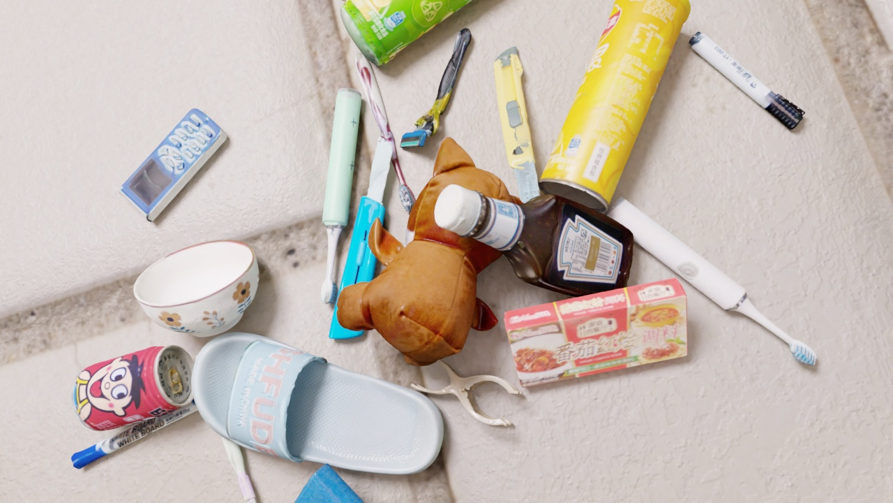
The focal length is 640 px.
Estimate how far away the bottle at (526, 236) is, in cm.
54.4
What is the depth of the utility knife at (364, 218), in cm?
63.5
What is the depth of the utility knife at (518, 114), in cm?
62.1
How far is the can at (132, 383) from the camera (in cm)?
61.5
